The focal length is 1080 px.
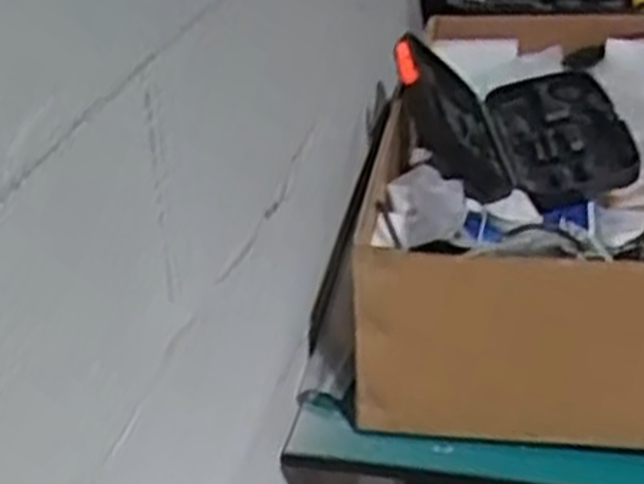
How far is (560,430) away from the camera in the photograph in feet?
3.336

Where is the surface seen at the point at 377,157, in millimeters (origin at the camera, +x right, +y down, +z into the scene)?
(62, -93, 1188)

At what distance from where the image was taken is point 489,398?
3.323ft

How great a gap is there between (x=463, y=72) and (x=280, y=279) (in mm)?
448

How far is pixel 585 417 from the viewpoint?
1003 millimetres

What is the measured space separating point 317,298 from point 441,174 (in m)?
0.185

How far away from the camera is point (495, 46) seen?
4.451ft

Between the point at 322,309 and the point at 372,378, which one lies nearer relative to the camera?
the point at 372,378

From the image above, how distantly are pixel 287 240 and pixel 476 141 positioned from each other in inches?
10.50

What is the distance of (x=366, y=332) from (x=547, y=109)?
43.2 cm

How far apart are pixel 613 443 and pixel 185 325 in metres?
0.460

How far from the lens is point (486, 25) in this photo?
4.570ft

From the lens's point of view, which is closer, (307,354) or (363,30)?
(307,354)

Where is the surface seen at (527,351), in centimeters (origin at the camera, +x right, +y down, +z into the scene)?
(18.5, 9.8, 97.1)

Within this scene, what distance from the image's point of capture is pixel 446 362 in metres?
0.999

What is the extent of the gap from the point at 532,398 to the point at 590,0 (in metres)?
0.790

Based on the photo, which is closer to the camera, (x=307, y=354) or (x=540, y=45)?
(x=307, y=354)

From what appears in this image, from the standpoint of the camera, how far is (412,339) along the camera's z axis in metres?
0.991

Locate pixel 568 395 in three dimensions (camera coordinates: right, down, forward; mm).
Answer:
(227, 141, 989)

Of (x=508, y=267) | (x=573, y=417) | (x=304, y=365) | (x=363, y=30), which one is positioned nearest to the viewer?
(x=508, y=267)

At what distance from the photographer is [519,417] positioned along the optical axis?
1.015 metres

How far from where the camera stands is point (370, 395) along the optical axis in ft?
3.426

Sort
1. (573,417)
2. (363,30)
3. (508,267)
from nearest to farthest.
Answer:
(508,267)
(573,417)
(363,30)
